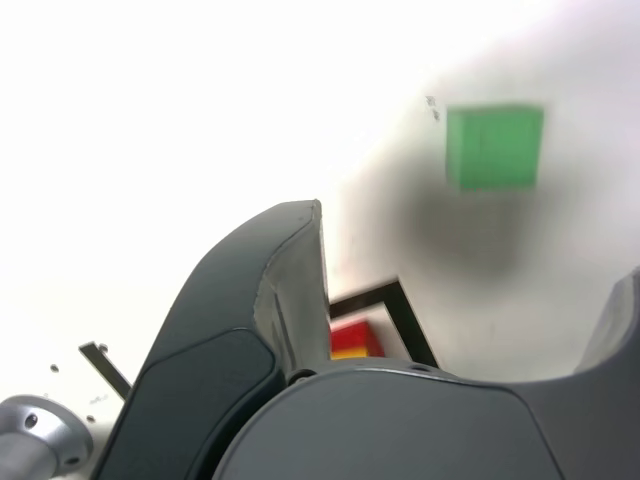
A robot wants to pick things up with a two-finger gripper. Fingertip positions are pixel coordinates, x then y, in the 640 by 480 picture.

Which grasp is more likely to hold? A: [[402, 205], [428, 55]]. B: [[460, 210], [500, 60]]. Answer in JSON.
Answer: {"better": "B", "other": "misses"}

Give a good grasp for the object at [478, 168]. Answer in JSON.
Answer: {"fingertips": [[429, 143], [542, 140]]}

